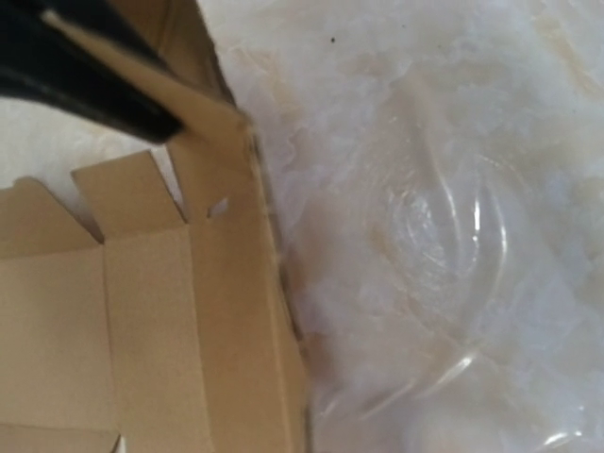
Which of these is closer to the viewer: pixel 91,68 or pixel 392,61?
Pixel 91,68
Is the separation between the paper box at 142,311 and the camera under 40 centimetres? Yes or no?
Yes
What's the depth of pixel 156,74 in this frame? (Unit: centimetres)
8 centimetres
Please determine whether pixel 130,92 is closer to the camera than pixel 199,405. Yes or no?
Yes
please estimate depth for pixel 95,216
(Unit: centimetres)
23 centimetres
Pixel 292,138 — depth? (Unit: centimetres)
24 centimetres
